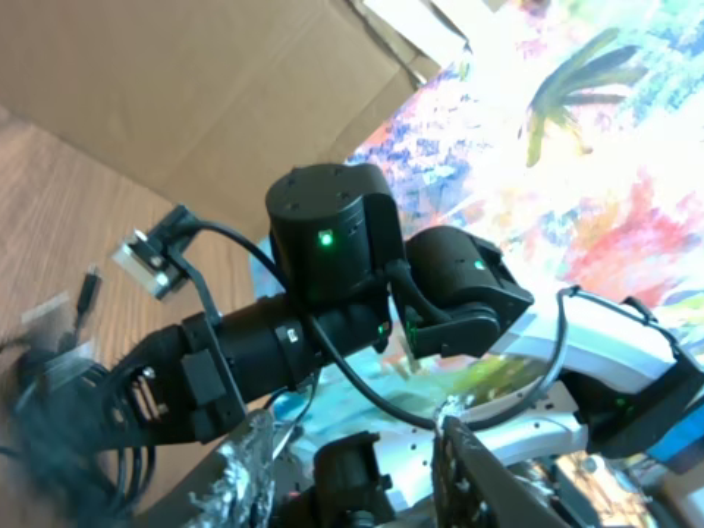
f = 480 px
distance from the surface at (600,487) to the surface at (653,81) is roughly 125 centimetres
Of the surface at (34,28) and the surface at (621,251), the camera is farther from the surface at (621,251).
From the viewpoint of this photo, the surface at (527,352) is 35 centimetres away.
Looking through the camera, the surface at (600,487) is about 152 centimetres away.
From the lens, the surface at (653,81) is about 94 centimetres away.
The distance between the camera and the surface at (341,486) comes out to 44 centimetres.
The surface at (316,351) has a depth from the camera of 29 centimetres.
